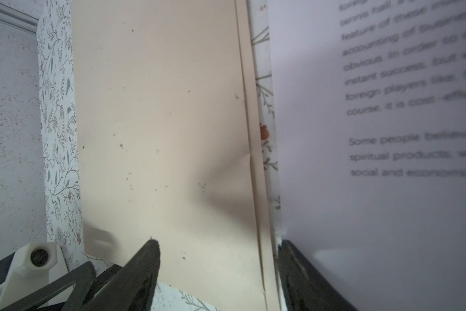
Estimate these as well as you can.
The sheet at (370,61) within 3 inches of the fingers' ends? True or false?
False
